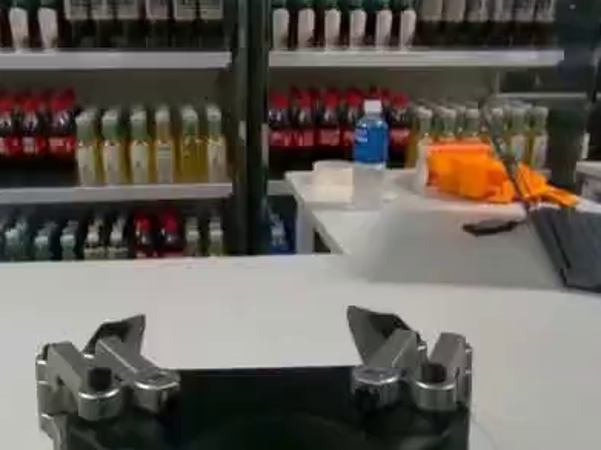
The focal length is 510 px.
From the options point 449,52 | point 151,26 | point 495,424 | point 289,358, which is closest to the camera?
point 495,424

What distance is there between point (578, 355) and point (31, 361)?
0.537 meters

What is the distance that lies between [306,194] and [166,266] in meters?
0.480

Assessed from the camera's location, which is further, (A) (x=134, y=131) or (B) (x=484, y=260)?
(A) (x=134, y=131)

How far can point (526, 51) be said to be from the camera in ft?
5.173

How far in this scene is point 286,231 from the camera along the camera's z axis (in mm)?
1564

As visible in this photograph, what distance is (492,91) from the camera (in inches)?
73.41

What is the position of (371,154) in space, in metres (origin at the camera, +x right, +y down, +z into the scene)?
(0.130, -0.134, 0.990)

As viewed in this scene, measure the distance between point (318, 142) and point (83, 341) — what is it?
3.588 feet

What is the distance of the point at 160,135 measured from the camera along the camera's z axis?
1.386 m

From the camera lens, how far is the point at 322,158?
5.010ft

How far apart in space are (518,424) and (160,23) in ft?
4.220

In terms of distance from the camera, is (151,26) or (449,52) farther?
(449,52)

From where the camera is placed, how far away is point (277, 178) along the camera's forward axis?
4.818 feet

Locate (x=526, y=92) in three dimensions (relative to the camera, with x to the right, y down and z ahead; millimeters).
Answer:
(719, -426, 1725)

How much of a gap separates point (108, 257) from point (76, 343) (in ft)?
3.209

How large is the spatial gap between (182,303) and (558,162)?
4.604ft

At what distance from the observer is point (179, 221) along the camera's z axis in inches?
60.41

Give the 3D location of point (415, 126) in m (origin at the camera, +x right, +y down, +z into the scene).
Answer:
(0.334, -0.292, 1.555)

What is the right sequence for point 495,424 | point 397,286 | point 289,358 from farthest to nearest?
1. point 397,286
2. point 289,358
3. point 495,424

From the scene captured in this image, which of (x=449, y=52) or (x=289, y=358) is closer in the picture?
(x=289, y=358)

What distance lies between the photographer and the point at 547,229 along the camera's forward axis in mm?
887

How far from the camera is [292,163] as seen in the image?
4.937 ft
